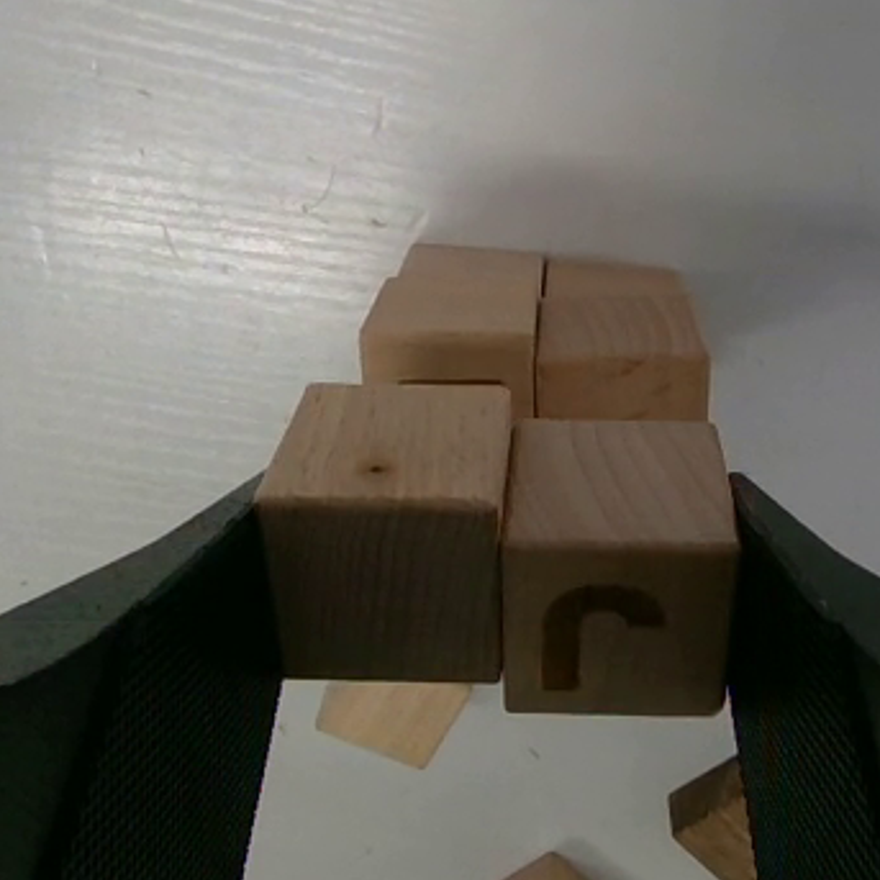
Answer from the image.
Does the pale wooden cube near (x=429, y=329) or the small light-brown wooden cube near (x=617, y=547) sit farther from the camera?
=> The pale wooden cube
gripper aperture needed for the small light-brown wooden cube near (x=617, y=547), in millimeters?
=> 28mm
